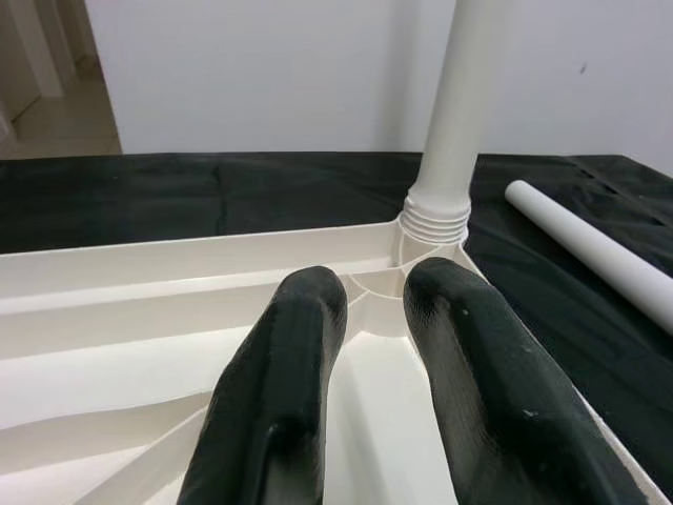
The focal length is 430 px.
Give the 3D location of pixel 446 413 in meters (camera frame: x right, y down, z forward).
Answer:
(0.019, 0.028, 0.075)

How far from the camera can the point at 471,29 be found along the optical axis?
250 mm

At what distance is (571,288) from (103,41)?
1.626ft

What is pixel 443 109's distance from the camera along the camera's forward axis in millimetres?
281

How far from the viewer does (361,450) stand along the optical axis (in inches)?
8.35

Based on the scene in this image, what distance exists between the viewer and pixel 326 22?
0.445 metres

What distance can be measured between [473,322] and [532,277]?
1.117 feet

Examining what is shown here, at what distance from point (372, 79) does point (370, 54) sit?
2.7 cm

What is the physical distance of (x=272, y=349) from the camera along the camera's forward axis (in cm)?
6.4

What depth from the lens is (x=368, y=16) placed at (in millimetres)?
448

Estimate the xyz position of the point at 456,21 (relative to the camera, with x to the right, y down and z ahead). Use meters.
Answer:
(0.071, -0.140, 0.258)

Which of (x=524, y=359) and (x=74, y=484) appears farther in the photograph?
(x=74, y=484)

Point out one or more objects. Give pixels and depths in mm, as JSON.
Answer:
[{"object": "upright leg", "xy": [463, 105], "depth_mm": 271}]

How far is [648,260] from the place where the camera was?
1.356 feet

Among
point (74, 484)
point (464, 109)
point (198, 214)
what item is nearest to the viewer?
point (74, 484)

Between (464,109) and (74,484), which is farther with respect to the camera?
(464,109)

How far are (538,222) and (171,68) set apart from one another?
41.4 cm

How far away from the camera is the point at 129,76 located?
0.440 metres
